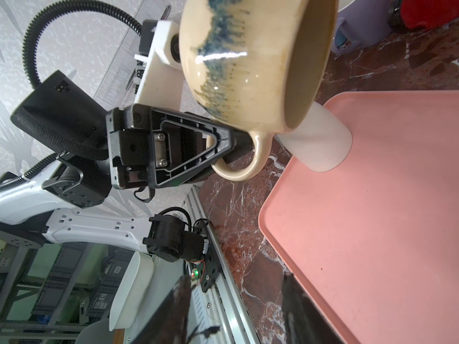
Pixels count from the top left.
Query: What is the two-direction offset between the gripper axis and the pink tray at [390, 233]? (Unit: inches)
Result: right 6.7 and down 2.4
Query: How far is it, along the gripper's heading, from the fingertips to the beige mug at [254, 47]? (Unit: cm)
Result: 4.6
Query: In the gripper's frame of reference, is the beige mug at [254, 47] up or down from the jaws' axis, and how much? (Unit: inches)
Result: up 3.8
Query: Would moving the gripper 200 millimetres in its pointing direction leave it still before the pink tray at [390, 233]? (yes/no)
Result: no
